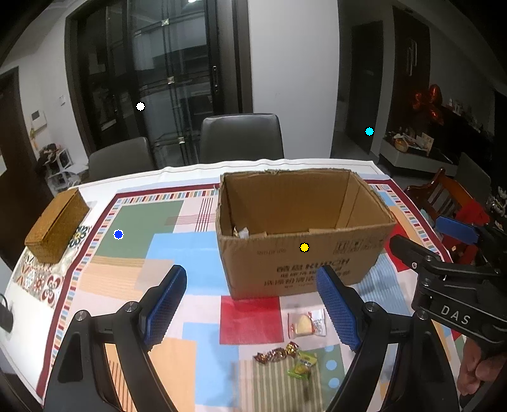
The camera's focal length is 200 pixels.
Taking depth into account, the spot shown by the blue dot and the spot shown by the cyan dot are 3073 millimeters apart.
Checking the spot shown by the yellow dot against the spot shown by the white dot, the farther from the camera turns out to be the spot shown by the white dot.
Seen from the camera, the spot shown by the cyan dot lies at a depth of 2283 millimeters.
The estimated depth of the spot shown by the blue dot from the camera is 421 millimeters.
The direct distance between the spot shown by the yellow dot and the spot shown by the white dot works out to 1612 millimeters.
